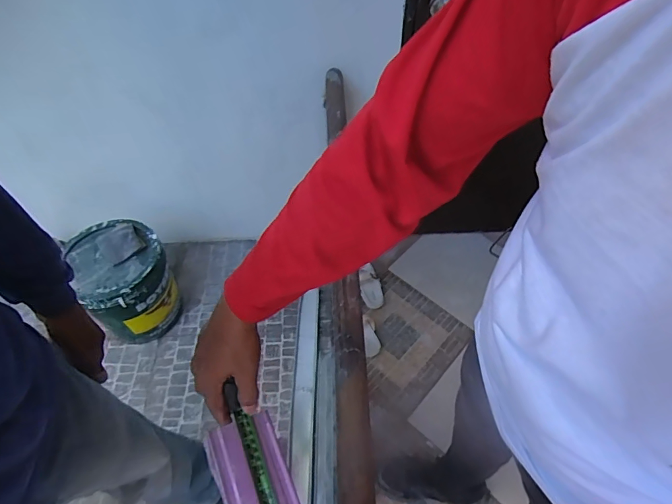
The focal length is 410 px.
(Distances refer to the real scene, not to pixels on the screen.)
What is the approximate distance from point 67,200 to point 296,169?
875mm

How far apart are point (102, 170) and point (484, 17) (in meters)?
1.429

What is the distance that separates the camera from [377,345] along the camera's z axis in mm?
1472

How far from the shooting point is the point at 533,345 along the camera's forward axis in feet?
0.953

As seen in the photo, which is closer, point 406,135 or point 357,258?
point 406,135

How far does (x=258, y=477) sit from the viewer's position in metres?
0.461

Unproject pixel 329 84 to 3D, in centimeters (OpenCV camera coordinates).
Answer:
(-1.7, -44.9, 110.4)

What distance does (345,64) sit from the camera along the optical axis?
1415 mm

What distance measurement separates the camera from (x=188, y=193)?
64.48 inches

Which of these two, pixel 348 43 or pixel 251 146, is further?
pixel 251 146

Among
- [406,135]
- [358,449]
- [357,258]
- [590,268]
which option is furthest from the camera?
[358,449]

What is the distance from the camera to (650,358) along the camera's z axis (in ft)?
0.682

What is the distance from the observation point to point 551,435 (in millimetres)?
308

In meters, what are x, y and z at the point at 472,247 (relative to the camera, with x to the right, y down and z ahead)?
(0.541, -0.020, 1.632)

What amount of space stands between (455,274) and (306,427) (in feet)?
2.583

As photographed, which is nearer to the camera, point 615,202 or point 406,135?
point 615,202

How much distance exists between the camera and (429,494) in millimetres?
1151

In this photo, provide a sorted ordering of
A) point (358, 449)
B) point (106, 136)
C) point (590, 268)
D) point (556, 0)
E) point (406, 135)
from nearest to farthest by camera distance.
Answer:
point (556, 0) → point (590, 268) → point (406, 135) → point (358, 449) → point (106, 136)

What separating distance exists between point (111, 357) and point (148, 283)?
385 millimetres

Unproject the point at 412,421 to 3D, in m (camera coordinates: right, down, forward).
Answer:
(0.244, 0.538, 1.303)

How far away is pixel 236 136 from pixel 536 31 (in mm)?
1424

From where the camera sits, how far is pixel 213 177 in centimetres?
164.1
